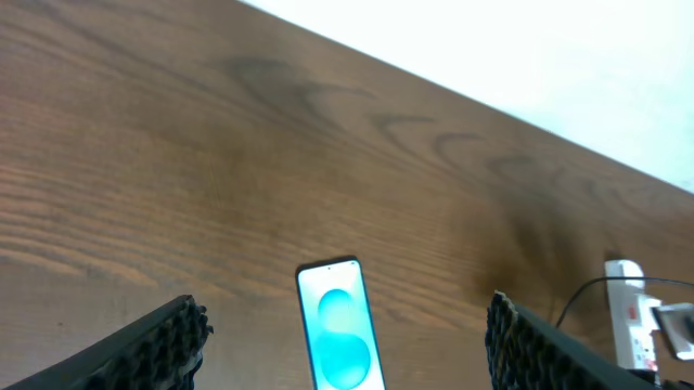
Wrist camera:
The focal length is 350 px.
The camera is separated from the phone by 38 centimeters.
